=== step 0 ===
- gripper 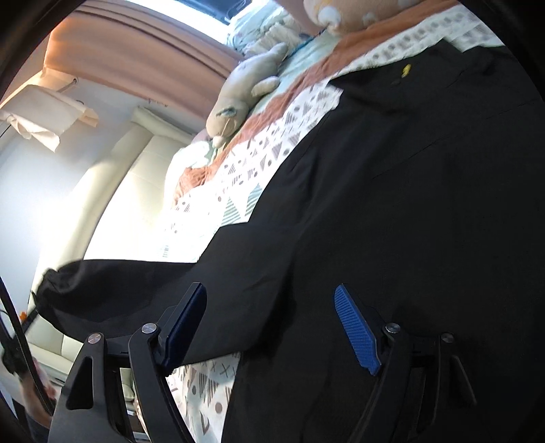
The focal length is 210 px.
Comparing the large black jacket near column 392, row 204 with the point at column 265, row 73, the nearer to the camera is the large black jacket near column 392, row 204.
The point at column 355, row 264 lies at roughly sixteen centimetres from the camera.
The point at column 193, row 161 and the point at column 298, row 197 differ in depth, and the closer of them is the point at column 298, row 197.
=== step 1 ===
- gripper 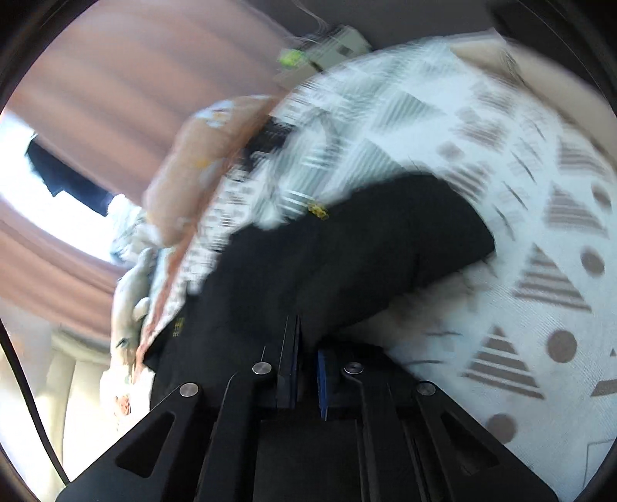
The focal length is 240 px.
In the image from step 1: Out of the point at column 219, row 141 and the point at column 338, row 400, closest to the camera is the point at column 338, row 400.
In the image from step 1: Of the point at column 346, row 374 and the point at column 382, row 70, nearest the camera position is the point at column 346, row 374.
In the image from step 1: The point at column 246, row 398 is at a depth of six centimetres.
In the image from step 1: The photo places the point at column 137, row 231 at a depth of one hundred eighteen centimetres.
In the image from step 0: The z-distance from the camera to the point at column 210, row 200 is fifty-seven centimetres.
